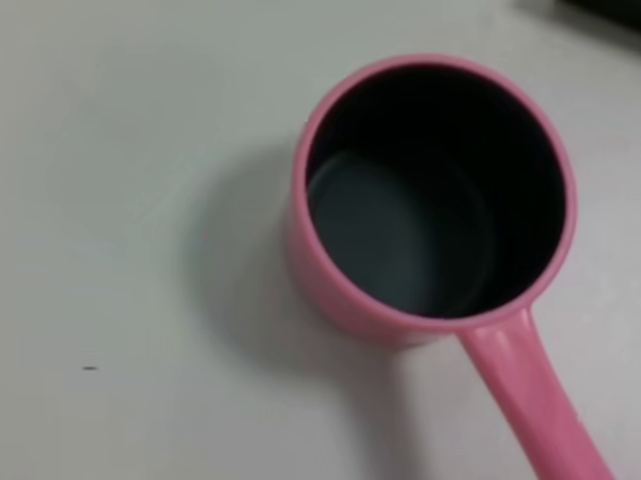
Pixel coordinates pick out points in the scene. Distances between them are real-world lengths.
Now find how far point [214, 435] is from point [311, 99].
Approximately 12.3 cm.
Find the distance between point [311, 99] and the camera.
Approximately 31.1 cm.
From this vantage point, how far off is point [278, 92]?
Approximately 31.1 cm.
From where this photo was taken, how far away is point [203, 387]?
Approximately 28.2 cm.
